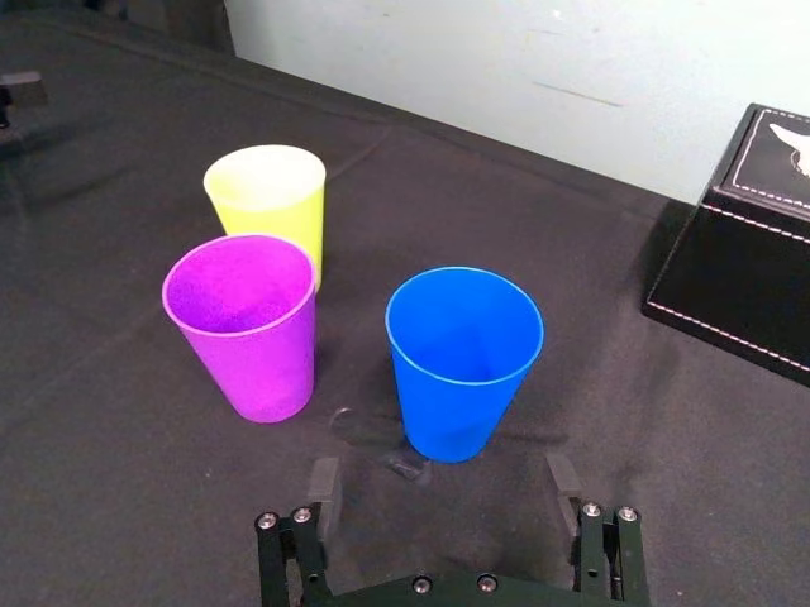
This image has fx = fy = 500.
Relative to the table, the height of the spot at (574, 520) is 93 millimeters.
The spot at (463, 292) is 69 millimeters above the table.
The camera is 230 millimeters above the table.
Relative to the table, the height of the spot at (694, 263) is 50 millimeters.
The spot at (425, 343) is 39 millimeters above the table.
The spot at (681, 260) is 48 millimeters above the table.
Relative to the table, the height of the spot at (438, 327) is 48 millimeters.
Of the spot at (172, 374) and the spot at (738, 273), the spot at (738, 273) is higher.
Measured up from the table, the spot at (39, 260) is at 0 millimeters.
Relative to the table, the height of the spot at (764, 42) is 58 millimeters.
